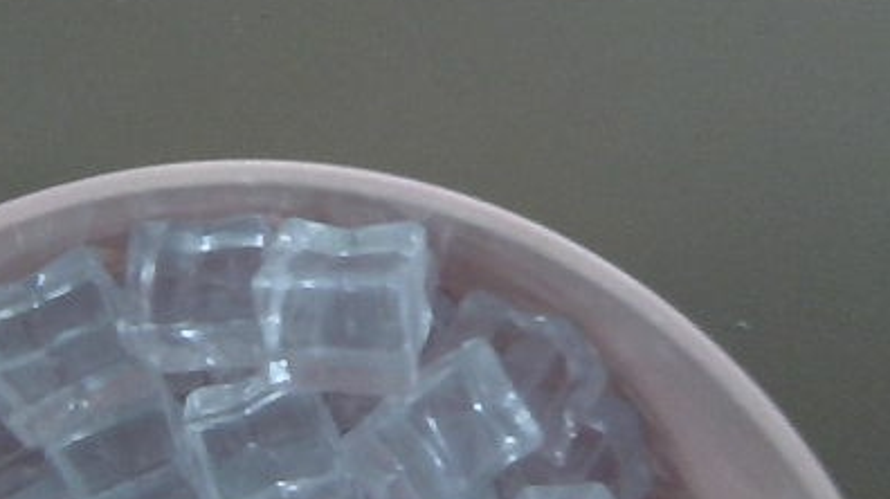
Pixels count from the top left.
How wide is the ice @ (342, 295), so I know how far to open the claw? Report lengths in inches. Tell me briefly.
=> Measured across, the ice @ (342, 295) comes to 1.1 inches.
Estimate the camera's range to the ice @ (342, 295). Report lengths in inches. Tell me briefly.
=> The scene depth at the ice @ (342, 295) is 6.3 inches.
